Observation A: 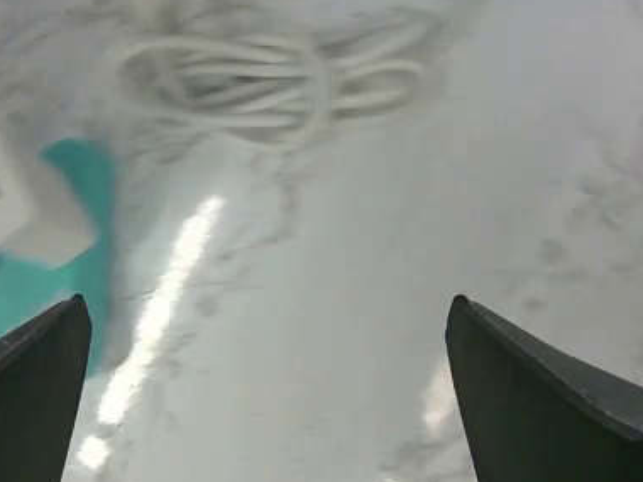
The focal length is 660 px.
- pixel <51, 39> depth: 15.4 inches
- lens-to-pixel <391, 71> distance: 14.8 inches
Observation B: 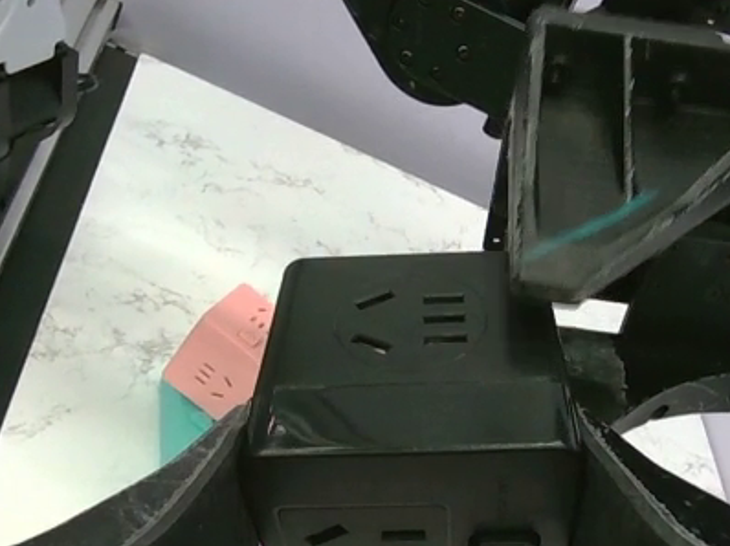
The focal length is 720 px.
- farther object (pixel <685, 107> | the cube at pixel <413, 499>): Pixel <685, 107>
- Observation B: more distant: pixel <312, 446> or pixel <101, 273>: Pixel <101, 273>
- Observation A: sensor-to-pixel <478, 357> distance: 5.1 inches
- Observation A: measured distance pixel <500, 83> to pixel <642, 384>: 7.0 inches
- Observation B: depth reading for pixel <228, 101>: 29.1 inches
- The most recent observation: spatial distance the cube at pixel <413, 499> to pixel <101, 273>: 18.5 inches
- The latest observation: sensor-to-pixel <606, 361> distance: 8.7 inches
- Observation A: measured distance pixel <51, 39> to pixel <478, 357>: 14.1 inches
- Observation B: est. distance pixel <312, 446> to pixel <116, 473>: 15.0 inches
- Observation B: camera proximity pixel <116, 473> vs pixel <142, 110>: Pixel <116, 473>
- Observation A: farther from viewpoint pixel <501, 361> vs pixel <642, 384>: Pixel <642, 384>
